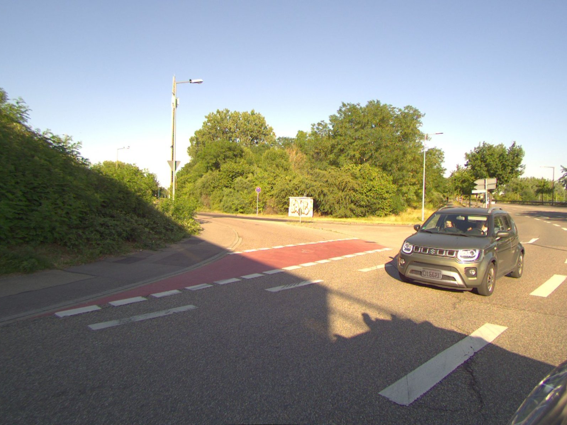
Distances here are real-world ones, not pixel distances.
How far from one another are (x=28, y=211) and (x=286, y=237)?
366 inches

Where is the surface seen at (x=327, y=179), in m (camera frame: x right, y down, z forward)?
(4.67, -3.32, 37.18)

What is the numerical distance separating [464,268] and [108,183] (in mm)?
10442

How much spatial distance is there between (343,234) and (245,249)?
7524 mm

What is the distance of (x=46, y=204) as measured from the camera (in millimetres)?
8097

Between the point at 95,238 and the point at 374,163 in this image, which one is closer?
the point at 95,238

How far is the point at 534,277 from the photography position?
8044mm

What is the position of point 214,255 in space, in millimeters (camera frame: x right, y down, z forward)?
(-2029, 1196, 10204)

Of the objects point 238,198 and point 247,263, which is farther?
point 238,198

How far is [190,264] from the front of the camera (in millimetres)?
8667

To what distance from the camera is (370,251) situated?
11600 millimetres

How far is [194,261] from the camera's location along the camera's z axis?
9215mm

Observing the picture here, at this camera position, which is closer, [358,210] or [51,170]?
[51,170]

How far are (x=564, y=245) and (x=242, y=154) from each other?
4273cm

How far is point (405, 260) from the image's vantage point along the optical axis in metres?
7.32

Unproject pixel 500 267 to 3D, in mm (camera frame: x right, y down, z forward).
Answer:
(3949, 959, 6616)

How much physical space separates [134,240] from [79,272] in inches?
151

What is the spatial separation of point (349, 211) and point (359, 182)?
295cm

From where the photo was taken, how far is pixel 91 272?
285 inches

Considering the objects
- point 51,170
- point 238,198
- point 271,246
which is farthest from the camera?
point 238,198

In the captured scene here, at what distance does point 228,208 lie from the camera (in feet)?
135

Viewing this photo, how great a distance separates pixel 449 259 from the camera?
6.50 m

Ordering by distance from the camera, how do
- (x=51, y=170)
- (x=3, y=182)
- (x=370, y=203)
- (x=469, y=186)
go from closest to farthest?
(x=3, y=182)
(x=51, y=170)
(x=370, y=203)
(x=469, y=186)
